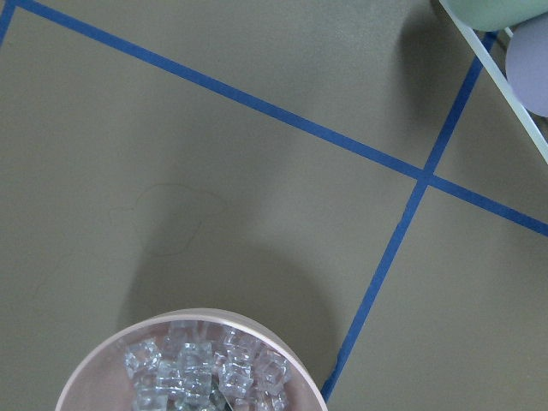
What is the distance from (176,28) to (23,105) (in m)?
0.155

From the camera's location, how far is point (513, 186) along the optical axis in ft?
1.148

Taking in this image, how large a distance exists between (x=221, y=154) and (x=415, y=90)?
0.591ft

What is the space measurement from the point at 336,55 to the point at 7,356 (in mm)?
410

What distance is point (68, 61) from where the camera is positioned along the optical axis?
0.352m

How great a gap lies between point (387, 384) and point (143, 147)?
309mm

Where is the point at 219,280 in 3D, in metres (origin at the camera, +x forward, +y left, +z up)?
(0.361, 0.051, -0.069)

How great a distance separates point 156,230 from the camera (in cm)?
35.9

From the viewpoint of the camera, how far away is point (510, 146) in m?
0.348

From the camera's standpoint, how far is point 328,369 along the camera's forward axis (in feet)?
1.193

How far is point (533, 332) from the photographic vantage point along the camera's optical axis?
358mm

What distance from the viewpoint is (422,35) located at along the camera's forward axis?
34.4 cm

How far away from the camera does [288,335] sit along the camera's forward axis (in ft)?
1.189

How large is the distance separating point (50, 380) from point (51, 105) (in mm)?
255

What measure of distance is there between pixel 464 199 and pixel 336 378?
199 millimetres

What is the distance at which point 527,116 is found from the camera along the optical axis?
337 millimetres

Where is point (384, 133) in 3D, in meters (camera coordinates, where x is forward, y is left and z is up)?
(0.350, -0.096, 0.063)

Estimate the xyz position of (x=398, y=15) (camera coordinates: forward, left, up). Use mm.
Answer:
(343, -107, 164)
